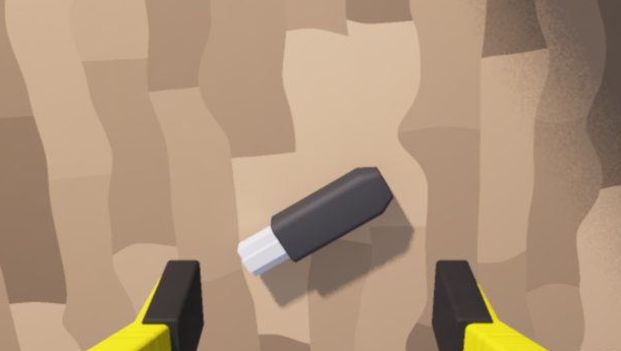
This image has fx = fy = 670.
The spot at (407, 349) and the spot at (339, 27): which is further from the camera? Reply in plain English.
Of the two, the spot at (407, 349) and the spot at (339, 27), the farther is the spot at (407, 349).

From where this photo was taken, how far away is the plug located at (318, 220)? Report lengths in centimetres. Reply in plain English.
The depth of the plug located at (318, 220) is 23.0 cm.

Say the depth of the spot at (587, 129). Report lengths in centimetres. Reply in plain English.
The distance from the camera to the spot at (587, 129) is 23.3 cm.

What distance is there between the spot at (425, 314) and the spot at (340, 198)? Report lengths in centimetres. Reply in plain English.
As the crow flies, the spot at (425, 314) to the spot at (340, 198) is 6.4 cm.

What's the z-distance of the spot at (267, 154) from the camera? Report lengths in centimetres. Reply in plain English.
The photo places the spot at (267, 154) at a depth of 23.4 cm.

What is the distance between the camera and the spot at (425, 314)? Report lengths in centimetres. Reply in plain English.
In camera coordinates, the spot at (425, 314) has a depth of 25.8 cm.

